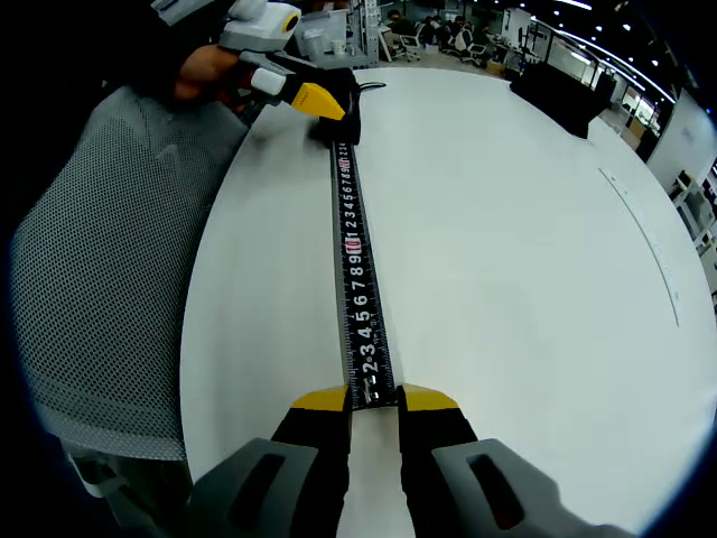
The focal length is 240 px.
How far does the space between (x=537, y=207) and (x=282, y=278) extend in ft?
0.790

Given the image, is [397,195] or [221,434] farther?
[397,195]

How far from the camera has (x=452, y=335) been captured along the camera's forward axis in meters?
0.138

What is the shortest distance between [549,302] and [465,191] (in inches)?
4.80

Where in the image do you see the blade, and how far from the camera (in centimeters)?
(359, 279), 14.9 centimeters

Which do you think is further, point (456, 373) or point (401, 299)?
point (401, 299)

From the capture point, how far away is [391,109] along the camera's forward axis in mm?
287

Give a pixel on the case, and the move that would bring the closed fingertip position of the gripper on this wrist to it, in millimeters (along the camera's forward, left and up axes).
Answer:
(336, 126), offset (90, 36, 221)

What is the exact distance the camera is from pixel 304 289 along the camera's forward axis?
160 mm

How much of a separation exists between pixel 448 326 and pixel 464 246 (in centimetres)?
6.5

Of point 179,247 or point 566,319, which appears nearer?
point 566,319

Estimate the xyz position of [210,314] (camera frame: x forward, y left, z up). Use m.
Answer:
(0.155, 0.123, -0.030)

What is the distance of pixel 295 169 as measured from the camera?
22.6 cm

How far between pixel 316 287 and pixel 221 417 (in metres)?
0.118

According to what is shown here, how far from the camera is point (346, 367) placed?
12.1 centimetres

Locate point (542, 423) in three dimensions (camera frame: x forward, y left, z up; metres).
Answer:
(0.102, -0.117, -0.099)

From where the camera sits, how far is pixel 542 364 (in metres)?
0.121

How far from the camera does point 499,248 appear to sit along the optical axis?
165 mm

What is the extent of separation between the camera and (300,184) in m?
0.212
